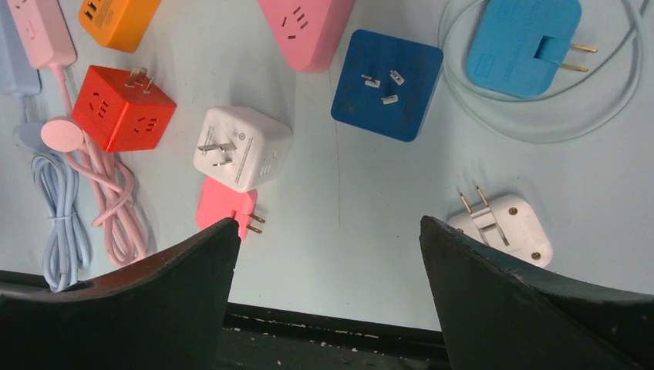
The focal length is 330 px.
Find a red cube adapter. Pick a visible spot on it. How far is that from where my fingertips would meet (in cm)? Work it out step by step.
Where the fingertips would meet: pixel (328, 224), depth ~ 14.9 cm
Red cube adapter: pixel (123, 111), depth ~ 29.7 cm
Ahead = object depth - fingertip depth = 29.7 - 14.9 = 14.8 cm
Right of the fingertips ~ -18.5 cm
Down from the fingertips ~ -8.5 cm
Straight-line distance = sqrt(ahead**2 + right**2 + down**2) = sqrt(14.8**2 + (-18.5)**2 + (-8.5)**2) = 25.2 cm
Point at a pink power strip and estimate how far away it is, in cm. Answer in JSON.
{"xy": [307, 22], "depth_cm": 24.8}
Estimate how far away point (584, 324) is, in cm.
5.4
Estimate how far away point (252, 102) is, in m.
0.315
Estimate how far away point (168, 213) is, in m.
0.377
